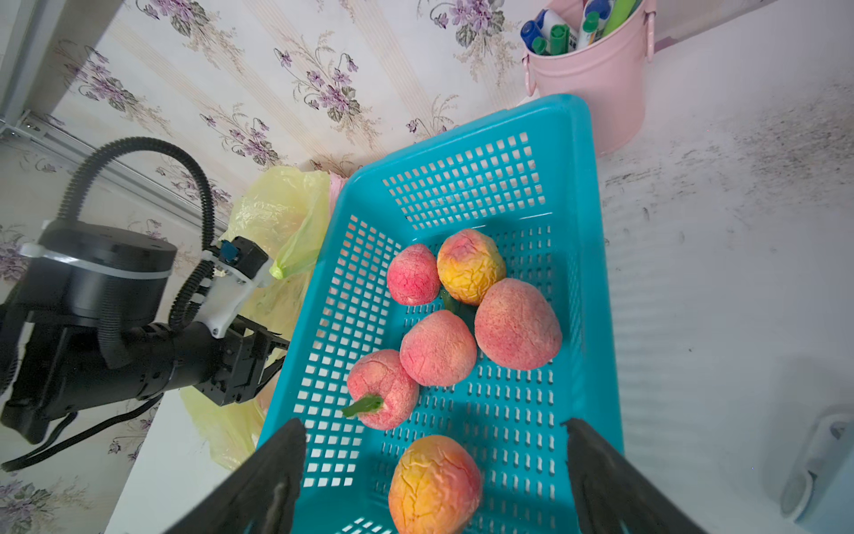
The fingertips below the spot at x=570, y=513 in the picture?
no

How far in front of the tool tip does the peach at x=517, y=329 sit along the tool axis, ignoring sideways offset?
around 0.118 m

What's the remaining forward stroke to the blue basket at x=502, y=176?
around 0.246 m

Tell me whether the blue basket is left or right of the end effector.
right

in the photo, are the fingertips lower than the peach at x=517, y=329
yes

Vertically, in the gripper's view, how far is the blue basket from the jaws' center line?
0.027 m up

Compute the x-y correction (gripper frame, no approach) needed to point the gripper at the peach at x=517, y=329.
0.064 m right, then 0.052 m down

